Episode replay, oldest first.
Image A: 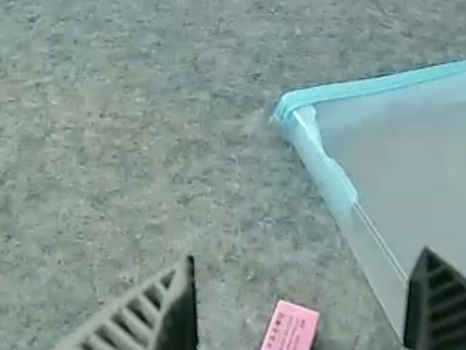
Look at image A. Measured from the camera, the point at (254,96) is 29.9 cm away.
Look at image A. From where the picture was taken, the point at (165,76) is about 30.7 cm away.
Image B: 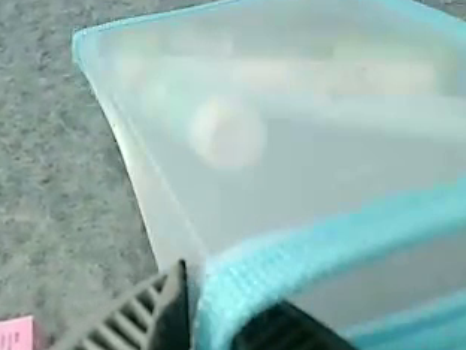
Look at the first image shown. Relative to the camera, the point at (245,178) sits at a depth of 27.2 cm.
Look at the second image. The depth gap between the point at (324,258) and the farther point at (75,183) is 13.4 cm.
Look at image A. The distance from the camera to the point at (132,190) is 27.0 cm.
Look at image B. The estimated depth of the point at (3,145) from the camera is 26.1 cm.
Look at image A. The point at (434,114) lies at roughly 29.5 cm from the camera.
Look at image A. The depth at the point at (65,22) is 33.1 cm.
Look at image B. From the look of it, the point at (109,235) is 22.9 cm from the camera.
